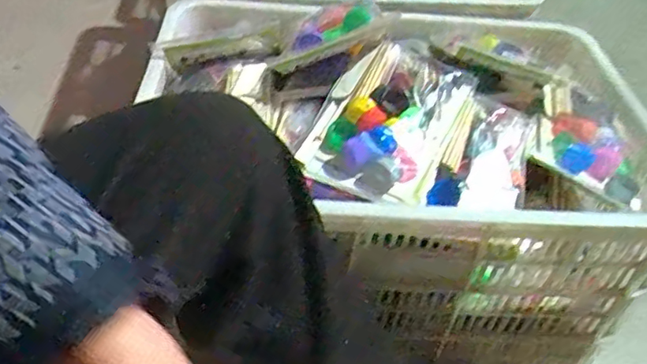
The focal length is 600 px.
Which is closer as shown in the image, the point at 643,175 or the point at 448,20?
the point at 643,175

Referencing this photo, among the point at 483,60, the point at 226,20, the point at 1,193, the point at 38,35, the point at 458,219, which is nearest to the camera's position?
the point at 1,193

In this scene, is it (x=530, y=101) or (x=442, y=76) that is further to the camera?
(x=530, y=101)

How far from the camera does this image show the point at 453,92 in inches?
25.43

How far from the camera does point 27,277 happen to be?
0.260 m

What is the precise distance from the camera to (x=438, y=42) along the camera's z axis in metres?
0.841

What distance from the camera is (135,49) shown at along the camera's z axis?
1.342 metres

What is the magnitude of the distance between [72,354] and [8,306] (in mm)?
35

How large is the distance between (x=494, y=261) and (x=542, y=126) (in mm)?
188

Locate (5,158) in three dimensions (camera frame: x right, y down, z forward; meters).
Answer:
(-0.157, -0.011, 0.293)

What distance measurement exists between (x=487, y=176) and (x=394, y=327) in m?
0.201

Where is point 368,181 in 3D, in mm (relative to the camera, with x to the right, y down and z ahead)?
(45, 0, 603)

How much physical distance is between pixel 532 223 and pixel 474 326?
0.179 metres

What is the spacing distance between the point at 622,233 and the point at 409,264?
212 mm

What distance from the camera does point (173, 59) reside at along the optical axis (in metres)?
0.730

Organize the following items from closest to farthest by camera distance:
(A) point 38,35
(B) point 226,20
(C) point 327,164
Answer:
(C) point 327,164 < (B) point 226,20 < (A) point 38,35

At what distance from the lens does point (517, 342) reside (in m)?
0.726

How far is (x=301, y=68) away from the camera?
69.2cm

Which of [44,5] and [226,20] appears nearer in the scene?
[226,20]

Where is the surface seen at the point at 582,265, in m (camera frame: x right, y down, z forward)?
(0.274, 0.089, 0.629)

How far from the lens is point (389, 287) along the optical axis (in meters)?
0.633

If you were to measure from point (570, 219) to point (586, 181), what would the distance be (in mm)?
130

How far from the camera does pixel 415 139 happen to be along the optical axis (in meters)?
0.643
